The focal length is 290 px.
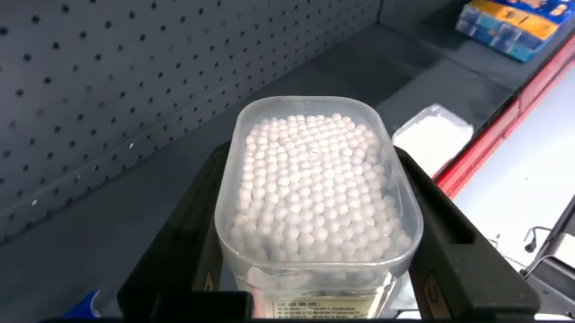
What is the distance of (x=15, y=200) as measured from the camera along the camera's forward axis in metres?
0.335

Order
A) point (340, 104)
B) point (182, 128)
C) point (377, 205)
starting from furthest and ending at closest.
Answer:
point (182, 128)
point (340, 104)
point (377, 205)

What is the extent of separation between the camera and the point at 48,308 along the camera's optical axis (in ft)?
1.016

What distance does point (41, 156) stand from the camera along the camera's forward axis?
32.5cm

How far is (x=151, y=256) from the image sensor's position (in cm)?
8.0

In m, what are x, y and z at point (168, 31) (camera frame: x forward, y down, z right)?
(0.331, -0.150, -0.132)

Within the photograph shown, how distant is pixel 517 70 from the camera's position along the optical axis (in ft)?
1.708

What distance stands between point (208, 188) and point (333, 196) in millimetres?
44

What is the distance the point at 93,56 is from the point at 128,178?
163 mm

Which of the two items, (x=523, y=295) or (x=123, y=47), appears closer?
(x=523, y=295)

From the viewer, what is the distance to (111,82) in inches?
12.81

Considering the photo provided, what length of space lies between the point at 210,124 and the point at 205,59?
0.099m

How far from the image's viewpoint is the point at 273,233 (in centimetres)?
9.3

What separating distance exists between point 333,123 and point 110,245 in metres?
0.331

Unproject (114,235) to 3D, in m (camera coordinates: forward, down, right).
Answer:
(0.352, 0.084, -0.205)

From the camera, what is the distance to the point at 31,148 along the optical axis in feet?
1.030

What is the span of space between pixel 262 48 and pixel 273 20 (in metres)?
0.040

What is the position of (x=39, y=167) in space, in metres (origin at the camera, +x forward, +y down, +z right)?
(0.331, 0.002, -0.277)

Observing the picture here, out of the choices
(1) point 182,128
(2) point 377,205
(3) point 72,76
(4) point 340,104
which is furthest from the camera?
(1) point 182,128

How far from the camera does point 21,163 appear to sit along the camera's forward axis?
0.316m

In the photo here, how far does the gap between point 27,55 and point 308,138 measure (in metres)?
0.293

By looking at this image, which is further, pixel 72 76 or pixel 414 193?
pixel 72 76

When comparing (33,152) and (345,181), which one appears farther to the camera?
(33,152)
